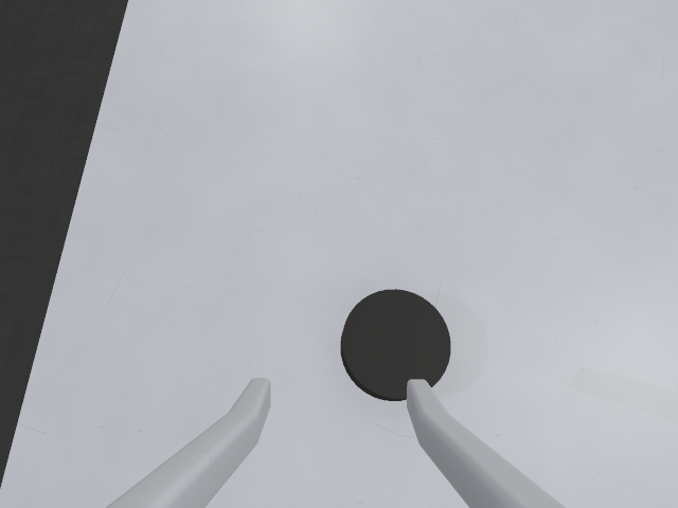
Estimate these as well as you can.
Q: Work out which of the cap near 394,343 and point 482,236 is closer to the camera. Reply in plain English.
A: Should be the cap near 394,343.
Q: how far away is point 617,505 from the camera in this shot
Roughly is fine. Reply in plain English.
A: Somewhere near 22 cm.
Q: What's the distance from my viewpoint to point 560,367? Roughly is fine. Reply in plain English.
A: 24 cm.
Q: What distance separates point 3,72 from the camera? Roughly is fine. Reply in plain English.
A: Close to 30 cm.
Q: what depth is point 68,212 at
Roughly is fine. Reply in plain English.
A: Estimated at 26 cm.
